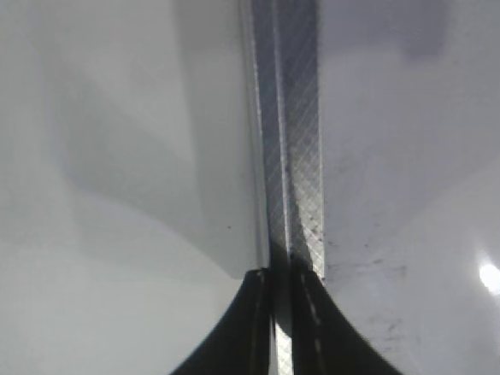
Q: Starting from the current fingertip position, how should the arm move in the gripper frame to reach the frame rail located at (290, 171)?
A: 0.1 inches right, 1.6 inches up, 0.2 inches forward
